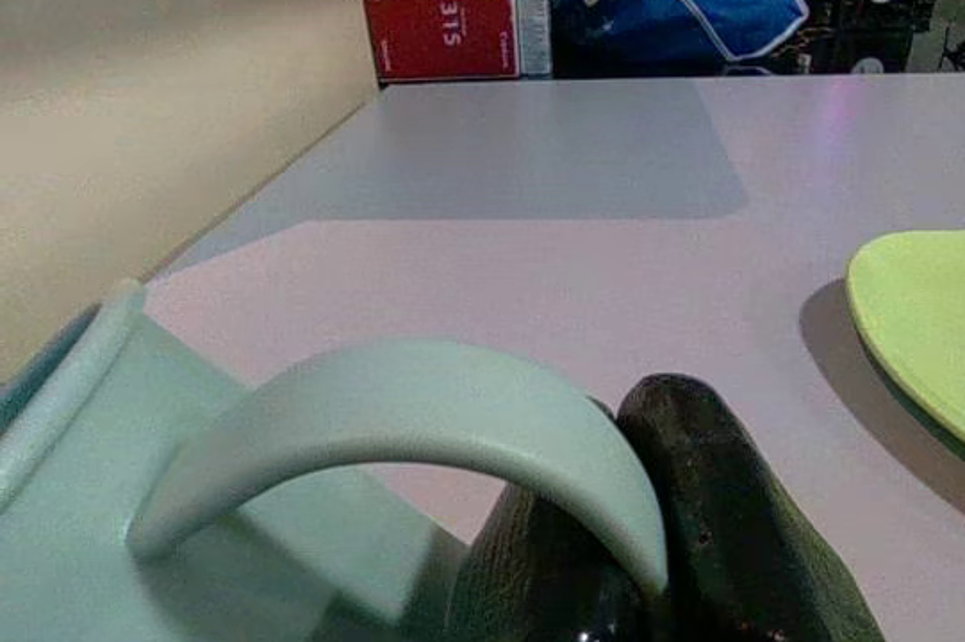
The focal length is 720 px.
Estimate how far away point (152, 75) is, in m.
0.415
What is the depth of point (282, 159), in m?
0.575
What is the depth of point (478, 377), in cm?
6.7
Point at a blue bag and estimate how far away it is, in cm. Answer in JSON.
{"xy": [632, 2], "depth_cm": 78.3}
